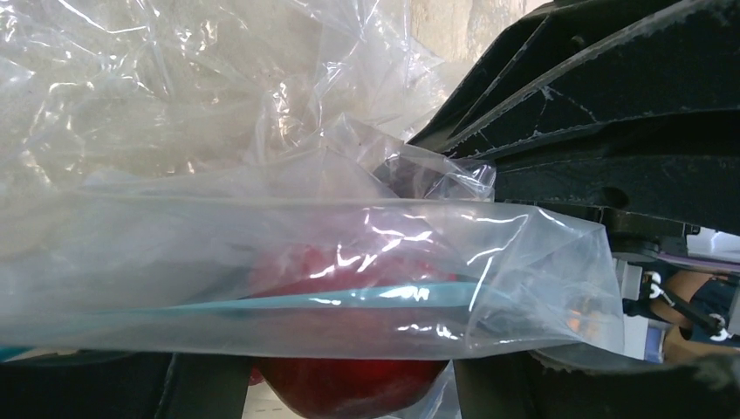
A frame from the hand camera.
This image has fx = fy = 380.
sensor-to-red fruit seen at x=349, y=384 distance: 8.5 cm
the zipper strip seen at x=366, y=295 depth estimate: 8.1 cm
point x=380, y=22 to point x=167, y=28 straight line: 11.8 cm
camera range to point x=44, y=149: 9.8 cm
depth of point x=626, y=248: 33.8 cm
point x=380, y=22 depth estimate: 20.3 cm
